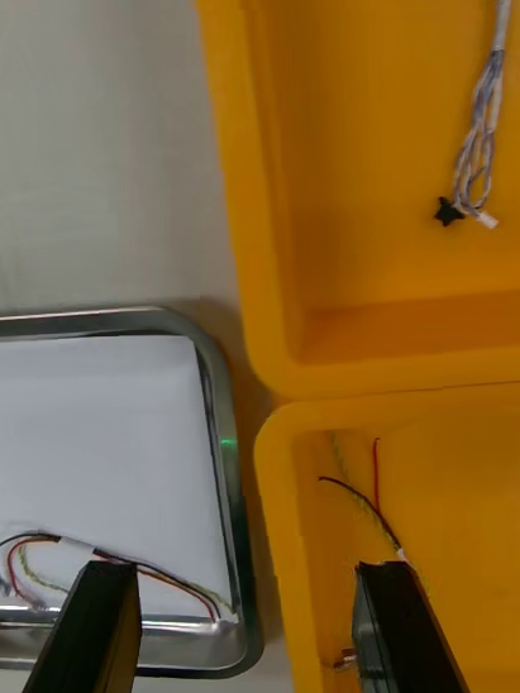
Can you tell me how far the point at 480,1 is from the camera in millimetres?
212

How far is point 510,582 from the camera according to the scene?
316 millimetres

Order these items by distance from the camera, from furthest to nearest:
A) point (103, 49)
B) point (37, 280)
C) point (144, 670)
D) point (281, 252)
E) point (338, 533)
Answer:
point (144, 670) → point (338, 533) → point (37, 280) → point (103, 49) → point (281, 252)

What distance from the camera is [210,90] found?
17.6cm

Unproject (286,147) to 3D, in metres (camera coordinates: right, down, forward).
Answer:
(0.013, -0.097, 0.241)

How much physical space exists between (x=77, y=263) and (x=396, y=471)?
8.58 inches

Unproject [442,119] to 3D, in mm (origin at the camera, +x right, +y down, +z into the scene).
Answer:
(85, -106, 229)

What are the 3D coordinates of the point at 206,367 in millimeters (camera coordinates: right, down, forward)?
(-28, 11, 260)

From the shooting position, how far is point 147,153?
250 mm

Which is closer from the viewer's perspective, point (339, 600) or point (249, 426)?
point (249, 426)

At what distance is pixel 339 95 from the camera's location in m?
0.231

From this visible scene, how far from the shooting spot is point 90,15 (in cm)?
22.9

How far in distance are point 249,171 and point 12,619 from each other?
14.58 inches

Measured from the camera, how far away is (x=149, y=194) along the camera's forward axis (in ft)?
0.842

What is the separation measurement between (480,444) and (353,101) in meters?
0.196

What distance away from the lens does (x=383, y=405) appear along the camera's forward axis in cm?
21.2

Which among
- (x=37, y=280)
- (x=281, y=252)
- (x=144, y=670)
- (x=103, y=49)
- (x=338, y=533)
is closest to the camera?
(x=281, y=252)

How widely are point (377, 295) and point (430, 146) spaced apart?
0.076 m

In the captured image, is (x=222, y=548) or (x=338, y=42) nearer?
(x=338, y=42)

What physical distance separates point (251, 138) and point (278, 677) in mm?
375

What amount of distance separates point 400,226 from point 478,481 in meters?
0.156

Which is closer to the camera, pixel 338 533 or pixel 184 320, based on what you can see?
pixel 184 320

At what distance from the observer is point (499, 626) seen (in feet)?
1.079
